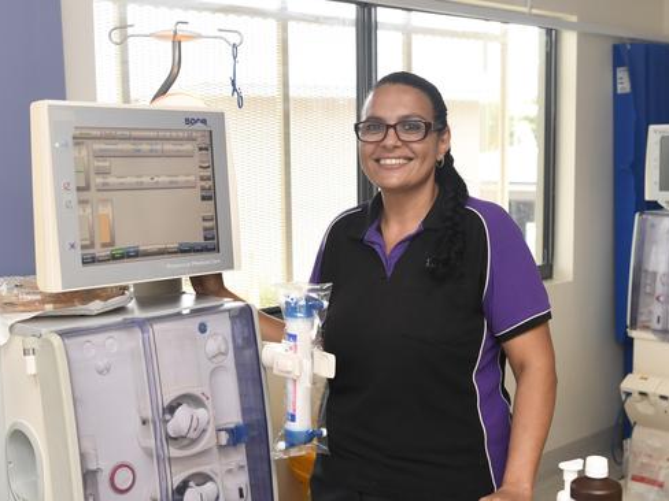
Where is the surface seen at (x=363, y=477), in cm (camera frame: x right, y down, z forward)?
(6, 43, 174)

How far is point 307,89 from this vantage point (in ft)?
10.8

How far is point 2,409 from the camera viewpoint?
1.66m

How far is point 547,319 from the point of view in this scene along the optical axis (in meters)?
1.71

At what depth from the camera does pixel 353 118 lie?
3474 mm

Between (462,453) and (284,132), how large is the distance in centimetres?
175

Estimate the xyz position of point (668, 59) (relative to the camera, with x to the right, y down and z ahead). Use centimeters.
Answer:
(161, -92, 442)

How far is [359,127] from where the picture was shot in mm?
1756

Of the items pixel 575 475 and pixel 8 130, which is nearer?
pixel 575 475

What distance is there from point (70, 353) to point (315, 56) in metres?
2.02

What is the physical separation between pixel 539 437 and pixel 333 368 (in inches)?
15.7

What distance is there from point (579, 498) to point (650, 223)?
290 cm

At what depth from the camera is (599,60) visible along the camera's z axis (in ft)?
14.2

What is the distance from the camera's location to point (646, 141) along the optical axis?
431 centimetres

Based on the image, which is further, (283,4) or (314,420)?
(283,4)

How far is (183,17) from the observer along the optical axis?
9.40ft

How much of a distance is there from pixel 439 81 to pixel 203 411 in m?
2.47

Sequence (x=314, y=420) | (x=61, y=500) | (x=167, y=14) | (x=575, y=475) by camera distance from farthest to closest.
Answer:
(x=167, y=14) → (x=314, y=420) → (x=61, y=500) → (x=575, y=475)

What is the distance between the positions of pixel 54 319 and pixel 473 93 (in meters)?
2.76

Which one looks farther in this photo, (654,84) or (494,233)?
(654,84)

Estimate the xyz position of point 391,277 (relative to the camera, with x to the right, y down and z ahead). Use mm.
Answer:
(108, 51, 1746)

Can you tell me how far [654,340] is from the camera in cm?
396

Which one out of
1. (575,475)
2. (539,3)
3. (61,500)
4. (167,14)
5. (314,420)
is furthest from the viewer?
(539,3)
